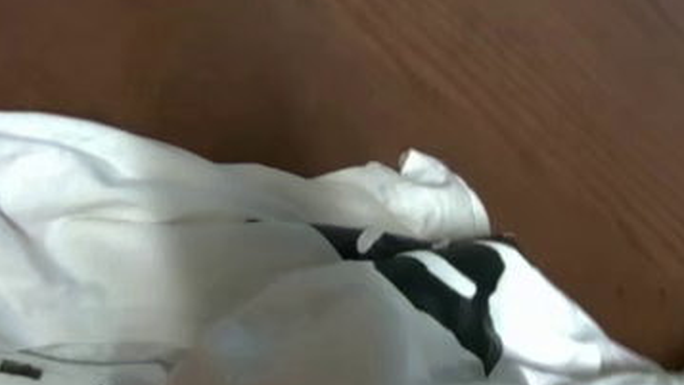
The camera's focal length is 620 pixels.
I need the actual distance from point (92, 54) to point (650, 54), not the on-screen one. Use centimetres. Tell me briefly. From point (92, 54) to point (650, 54) it is 39.2 centimeters.
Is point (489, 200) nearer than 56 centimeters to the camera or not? yes
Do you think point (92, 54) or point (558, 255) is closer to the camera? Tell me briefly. In the depth comparison of point (92, 54) and point (558, 255), the closer one is point (92, 54).
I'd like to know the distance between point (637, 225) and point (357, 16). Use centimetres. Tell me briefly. Between point (637, 225) and point (357, 16), the distance is 22.2 centimeters.
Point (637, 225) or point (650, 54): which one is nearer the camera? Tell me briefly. From the camera's viewpoint, the closer of point (637, 225) and point (650, 54) is point (637, 225).
